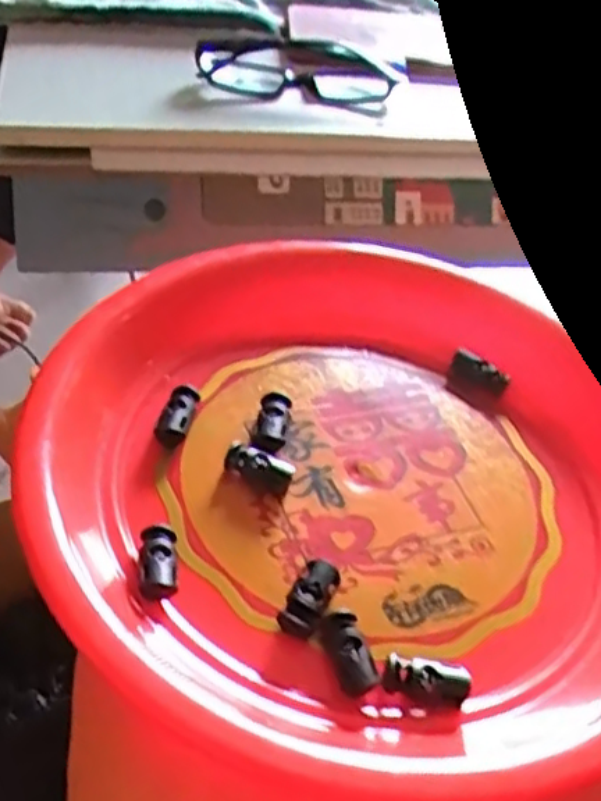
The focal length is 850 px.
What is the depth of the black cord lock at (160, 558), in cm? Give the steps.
Opposite edges: (157, 524), (157, 600)
Actual size: about 2.7 cm
Apparent size = 600 - 524 = 76 px
Depth = focal length * actual size / apparent size = 850 * 2.7 / 76 = 30.2 cm
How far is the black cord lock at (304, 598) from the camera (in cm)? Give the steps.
Opposite edges: (328, 561), (290, 634)
Actual size: about 2.9 cm
Apparent size = sqrt((328 - 290)^2 + (634 - 561)^2) = 82 px
Depth = focal length * actual size / apparent size = 850 * 2.9 / 82 = 30.1 cm
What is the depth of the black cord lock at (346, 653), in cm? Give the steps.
Opposite edges: (331, 610), (366, 694)
Actual size: about 3.0 cm
Apparent size = sqrt((366 - 331)^2 + (694 - 610)^2) = 91 px
Depth = focal length * actual size / apparent size = 850 * 3.0 / 91 = 28.0 cm
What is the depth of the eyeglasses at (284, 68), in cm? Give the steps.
Opposite edges: (194, 61), (399, 78)
Actual size: about 13.7 cm
Apparent size = sqrt((399 - 194)^2 + (78 - 61)^2) = 206 px
Depth = focal length * actual size / apparent size = 850 * 13.7 / 206 = 56.5 cm
